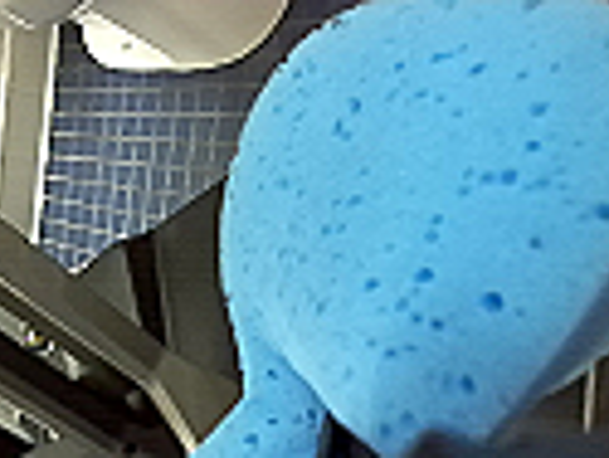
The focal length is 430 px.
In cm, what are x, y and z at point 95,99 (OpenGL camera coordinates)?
(-45.2, 27.9, -91.2)

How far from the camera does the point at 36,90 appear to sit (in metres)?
0.96

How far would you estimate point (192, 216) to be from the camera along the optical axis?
1.804ft

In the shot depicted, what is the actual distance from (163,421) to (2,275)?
0.442ft

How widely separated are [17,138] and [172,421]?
91.7 cm

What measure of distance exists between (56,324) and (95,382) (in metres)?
0.05

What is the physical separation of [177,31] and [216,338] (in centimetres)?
47.6

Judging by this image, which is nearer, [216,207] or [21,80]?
[216,207]

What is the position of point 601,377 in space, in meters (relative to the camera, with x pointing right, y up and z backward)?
(0.195, -0.098, -0.279)

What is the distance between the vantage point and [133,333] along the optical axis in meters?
0.29

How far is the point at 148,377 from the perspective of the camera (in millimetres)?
280

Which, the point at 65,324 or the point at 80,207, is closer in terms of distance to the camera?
the point at 65,324

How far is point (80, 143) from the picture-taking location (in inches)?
36.64

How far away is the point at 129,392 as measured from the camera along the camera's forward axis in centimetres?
28.2

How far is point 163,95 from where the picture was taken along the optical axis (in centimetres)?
83.0

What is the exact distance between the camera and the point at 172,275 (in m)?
0.55

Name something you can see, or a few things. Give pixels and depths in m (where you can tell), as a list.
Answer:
- sponge (450, 231)
- dark blue tiled floor (133, 148): 0.860 m

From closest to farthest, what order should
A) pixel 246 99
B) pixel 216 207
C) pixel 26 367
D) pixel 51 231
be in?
pixel 26 367, pixel 216 207, pixel 246 99, pixel 51 231
